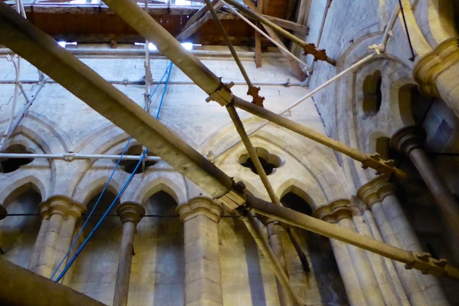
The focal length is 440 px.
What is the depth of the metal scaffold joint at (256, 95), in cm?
612.5
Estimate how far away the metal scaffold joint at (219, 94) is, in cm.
396.3
